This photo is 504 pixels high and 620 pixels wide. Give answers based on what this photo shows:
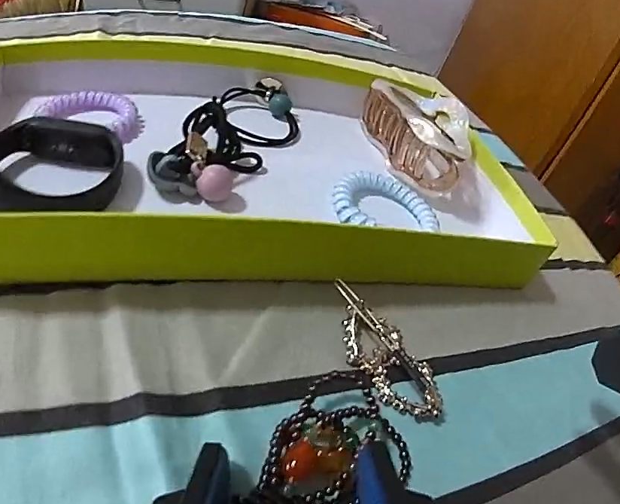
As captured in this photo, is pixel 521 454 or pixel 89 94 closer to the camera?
pixel 521 454

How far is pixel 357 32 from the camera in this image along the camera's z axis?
1.196m

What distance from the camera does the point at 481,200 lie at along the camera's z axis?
0.852 ft

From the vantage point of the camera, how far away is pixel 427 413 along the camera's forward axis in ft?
0.497

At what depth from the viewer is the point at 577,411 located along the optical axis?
7.04 inches

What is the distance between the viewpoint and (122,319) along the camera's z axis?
14.1 cm

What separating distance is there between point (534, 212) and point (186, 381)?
0.619ft

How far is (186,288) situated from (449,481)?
113 millimetres

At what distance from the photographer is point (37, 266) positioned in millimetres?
132

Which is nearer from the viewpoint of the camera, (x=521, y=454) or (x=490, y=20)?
(x=521, y=454)

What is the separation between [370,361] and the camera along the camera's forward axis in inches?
6.32

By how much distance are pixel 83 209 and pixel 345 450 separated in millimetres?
123

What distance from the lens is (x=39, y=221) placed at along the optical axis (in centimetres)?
12.0

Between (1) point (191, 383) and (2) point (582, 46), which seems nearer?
(1) point (191, 383)

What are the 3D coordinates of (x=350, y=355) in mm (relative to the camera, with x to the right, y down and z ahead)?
(14, 36, 160)

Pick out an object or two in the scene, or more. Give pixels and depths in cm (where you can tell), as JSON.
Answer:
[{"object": "gold rhinestone hair clip", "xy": [385, 357], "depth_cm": 16.4}, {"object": "black band", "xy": [45, 171]}, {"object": "orange pendant", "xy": [309, 456], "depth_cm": 11.6}, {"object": "green tray", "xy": [216, 259], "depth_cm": 15.4}]

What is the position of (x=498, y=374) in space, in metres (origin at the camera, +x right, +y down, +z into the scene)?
(0.080, 0.049, 0.179)

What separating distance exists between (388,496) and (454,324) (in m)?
0.115
